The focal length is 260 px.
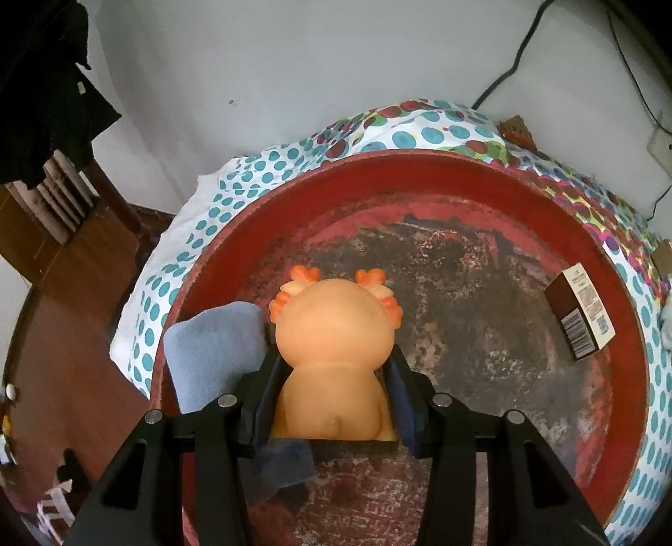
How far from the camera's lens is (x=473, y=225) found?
0.599 ft

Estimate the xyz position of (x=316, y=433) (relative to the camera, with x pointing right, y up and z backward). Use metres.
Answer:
(-0.006, -0.048, -0.074)

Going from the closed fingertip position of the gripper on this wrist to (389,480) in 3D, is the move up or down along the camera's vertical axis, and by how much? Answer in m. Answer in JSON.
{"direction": "down", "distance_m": 0.067}

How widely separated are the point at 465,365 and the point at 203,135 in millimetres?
699

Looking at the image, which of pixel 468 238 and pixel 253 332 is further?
pixel 468 238

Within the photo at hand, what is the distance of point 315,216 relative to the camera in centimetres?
18.7

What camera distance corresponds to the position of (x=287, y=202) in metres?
0.17

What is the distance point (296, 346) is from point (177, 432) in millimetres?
55

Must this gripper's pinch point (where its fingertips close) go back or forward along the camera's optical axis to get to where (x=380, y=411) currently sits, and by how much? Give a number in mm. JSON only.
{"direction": "back", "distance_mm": 46}

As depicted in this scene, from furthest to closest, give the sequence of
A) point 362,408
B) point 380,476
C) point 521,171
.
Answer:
point 521,171 > point 380,476 > point 362,408

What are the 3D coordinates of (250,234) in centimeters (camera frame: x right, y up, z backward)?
(-5.4, 3.2, -15.8)

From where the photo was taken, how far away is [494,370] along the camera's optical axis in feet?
0.42

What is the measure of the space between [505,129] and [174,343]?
412mm

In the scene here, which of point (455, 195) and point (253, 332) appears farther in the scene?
point (455, 195)

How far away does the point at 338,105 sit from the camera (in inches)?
13.81

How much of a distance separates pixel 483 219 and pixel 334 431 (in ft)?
0.64

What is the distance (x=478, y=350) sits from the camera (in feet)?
0.45

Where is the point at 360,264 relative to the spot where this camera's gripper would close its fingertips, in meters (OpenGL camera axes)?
(0.017, 0.048, -0.041)

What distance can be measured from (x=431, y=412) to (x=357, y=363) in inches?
1.30

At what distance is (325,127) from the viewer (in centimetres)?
39.7

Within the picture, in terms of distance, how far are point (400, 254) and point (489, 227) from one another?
0.09 metres

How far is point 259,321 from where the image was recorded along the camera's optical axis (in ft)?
0.42

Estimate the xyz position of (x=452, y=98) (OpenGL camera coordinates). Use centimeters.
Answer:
(16.5, 26.2, -26.4)

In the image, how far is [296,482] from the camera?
0.324ft

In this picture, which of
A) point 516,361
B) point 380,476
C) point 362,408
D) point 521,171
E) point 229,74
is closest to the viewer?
point 362,408

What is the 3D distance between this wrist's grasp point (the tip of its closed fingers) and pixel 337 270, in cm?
6.0

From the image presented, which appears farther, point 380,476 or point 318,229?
point 318,229
